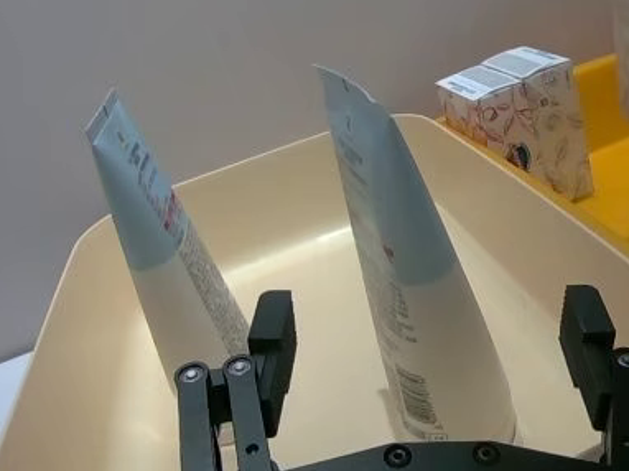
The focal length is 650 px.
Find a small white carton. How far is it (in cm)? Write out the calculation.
Location: (545, 73)
Edges: (520, 48), (590, 192)
Size in pixels = sqrt((590 - 520)**2 + (192 - 48)**2) = 160 px
Physical size ~ 10.9 cm
Distance = focal length * physical size / size in pixels = 650 * 10.9 / 160 = 44.3 cm
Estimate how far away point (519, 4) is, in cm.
49.6
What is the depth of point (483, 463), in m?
0.121
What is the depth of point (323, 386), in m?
0.352
